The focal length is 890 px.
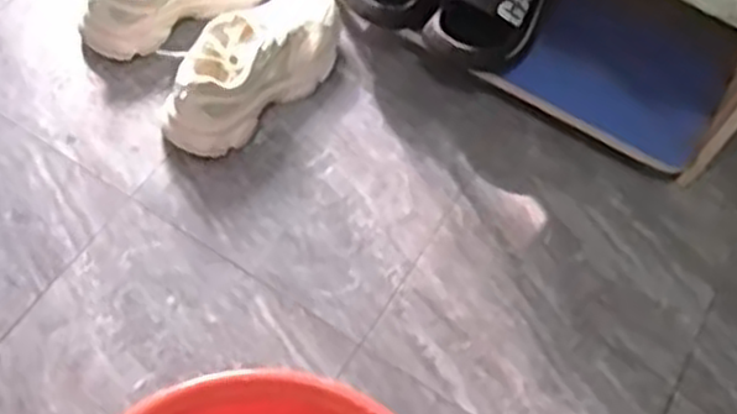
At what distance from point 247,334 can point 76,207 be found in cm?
24.4

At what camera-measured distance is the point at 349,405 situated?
77.6 cm

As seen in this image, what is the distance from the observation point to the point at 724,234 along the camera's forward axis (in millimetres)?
1059

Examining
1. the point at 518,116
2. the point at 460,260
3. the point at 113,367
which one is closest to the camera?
the point at 113,367

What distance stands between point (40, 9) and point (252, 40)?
0.322 m

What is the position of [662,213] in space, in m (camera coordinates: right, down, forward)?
(0.346, 0.007, 1.059)

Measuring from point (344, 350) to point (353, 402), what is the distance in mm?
150

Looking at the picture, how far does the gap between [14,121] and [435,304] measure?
1.772 ft

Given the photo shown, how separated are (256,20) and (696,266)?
1.914 feet

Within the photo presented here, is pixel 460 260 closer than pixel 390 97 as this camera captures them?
Yes

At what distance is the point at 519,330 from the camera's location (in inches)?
37.88

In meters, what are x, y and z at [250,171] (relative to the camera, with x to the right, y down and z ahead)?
(-0.136, -0.041, 1.014)

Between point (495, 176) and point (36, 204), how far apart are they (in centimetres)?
52.3

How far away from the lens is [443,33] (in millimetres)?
1034

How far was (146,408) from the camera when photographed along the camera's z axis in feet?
2.388

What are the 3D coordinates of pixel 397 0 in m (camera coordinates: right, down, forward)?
(0.034, -0.245, 1.045)

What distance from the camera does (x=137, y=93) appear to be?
1069mm

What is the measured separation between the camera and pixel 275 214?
0.994 meters

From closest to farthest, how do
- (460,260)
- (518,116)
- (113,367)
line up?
(113,367), (460,260), (518,116)

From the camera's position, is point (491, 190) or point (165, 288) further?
point (491, 190)

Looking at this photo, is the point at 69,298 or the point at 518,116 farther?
the point at 518,116

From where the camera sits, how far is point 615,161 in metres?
1.086

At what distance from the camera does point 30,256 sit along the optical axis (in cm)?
93.8
